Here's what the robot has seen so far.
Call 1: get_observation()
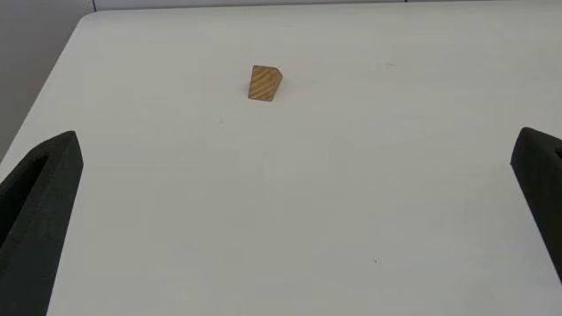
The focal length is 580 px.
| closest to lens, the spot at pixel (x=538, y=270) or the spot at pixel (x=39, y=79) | the spot at pixel (x=538, y=270) |
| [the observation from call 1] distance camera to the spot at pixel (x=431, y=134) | 52.7 cm |
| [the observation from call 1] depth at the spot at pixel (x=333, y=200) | 46.1 cm |
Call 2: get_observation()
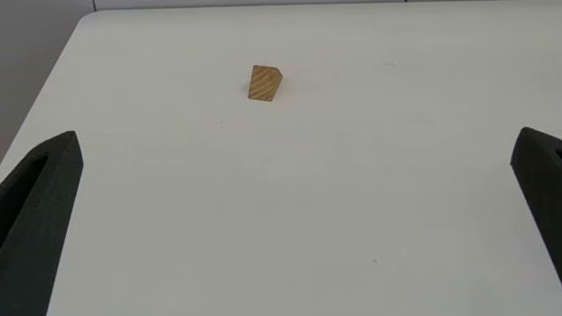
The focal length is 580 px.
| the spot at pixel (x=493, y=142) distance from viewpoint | 51.8 cm |
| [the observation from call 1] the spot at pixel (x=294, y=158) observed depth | 50.1 cm |
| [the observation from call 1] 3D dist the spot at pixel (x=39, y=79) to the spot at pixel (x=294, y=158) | 47.8 cm |
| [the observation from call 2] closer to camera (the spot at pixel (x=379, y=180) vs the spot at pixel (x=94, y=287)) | the spot at pixel (x=94, y=287) |
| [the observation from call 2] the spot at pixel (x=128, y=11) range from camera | 73.1 cm |
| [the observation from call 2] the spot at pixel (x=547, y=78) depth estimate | 60.0 cm |
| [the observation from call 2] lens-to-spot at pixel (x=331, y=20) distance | 70.7 cm |
